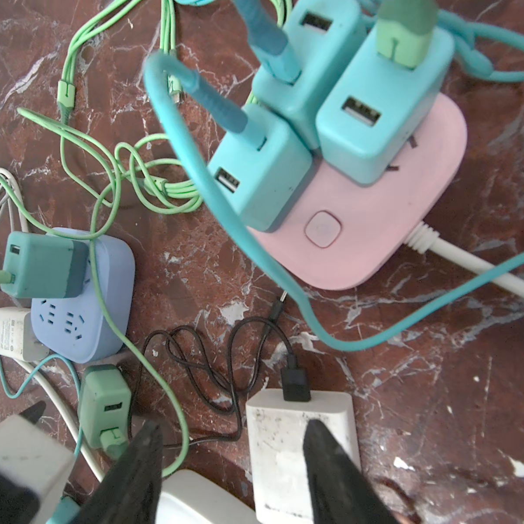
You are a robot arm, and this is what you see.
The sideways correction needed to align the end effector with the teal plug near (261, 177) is 14 millimetres right.
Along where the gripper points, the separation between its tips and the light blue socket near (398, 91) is 42 millimetres.
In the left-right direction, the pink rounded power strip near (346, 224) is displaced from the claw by 58 millimetres right.
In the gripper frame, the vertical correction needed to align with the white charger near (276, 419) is 49 millimetres down.
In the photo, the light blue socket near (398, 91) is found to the right of the gripper.
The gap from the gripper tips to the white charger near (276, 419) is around 69 millimetres.
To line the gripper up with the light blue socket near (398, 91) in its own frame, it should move 54 millimetres right and 91 millimetres up.
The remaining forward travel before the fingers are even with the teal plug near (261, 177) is 53 millimetres.
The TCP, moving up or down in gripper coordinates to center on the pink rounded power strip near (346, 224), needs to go 40 millimetres up.
